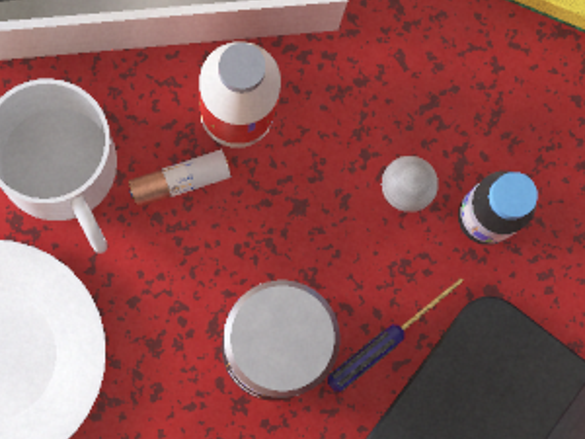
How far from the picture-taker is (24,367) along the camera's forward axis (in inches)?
39.69

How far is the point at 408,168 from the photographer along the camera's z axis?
39.75 inches

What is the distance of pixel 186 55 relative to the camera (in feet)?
3.448

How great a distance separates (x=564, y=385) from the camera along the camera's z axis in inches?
40.28

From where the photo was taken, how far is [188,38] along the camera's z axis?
1.038 meters

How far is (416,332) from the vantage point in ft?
3.386

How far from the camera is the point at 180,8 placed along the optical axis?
97.9cm
